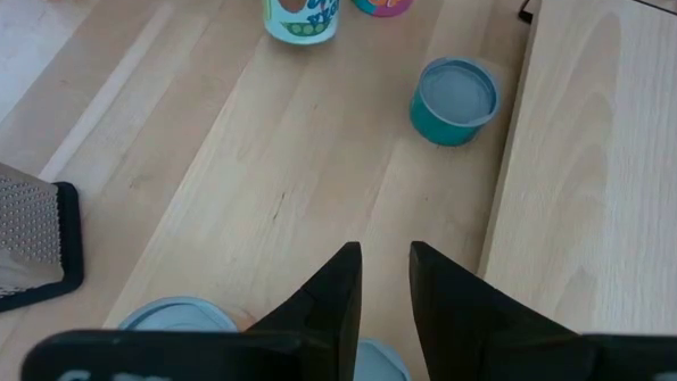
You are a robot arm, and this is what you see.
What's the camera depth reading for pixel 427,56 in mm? Pixel 427,56 sits about 333 mm away.
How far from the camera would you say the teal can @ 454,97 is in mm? The teal can @ 454,97 sits about 285 mm away.
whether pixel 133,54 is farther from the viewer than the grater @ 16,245 yes
